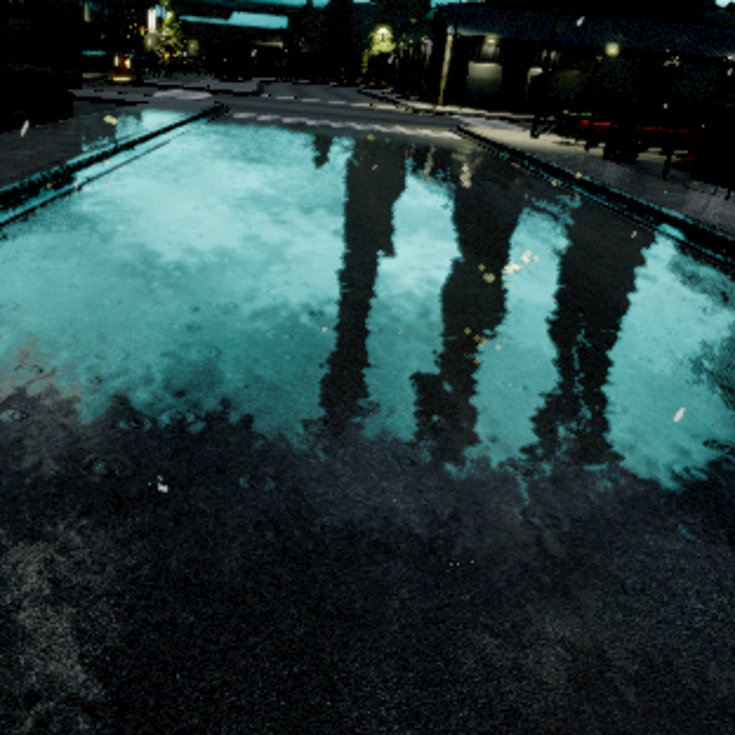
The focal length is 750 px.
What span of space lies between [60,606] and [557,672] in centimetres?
217

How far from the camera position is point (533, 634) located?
3718mm

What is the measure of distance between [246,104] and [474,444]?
129 ft

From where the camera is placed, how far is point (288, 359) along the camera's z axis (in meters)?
6.38

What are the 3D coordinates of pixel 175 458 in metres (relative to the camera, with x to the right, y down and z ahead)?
(-1.20, 0.55, 4.60)

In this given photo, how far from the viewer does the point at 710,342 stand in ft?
27.9

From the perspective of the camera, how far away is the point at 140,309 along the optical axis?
700cm

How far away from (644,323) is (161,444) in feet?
19.8

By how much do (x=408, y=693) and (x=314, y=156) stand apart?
1880 cm

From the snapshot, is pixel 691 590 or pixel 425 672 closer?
pixel 425 672

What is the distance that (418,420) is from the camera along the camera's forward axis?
5.65 metres

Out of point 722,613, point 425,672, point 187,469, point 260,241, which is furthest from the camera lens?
point 260,241

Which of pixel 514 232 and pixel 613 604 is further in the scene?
pixel 514 232

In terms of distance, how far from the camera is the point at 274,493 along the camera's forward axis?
4426 mm

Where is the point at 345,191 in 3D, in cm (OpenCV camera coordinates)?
(-51, -361, 1522)

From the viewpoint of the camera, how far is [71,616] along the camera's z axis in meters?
3.25

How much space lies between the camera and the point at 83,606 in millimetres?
3313

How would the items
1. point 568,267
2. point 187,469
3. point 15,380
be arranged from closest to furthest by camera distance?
point 187,469 → point 15,380 → point 568,267

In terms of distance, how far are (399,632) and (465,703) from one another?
1.38 ft

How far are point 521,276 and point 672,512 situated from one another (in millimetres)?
5612

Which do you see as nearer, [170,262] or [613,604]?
[613,604]

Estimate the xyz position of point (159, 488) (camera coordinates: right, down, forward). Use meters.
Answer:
(-1.19, 0.67, 4.18)

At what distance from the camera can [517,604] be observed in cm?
390
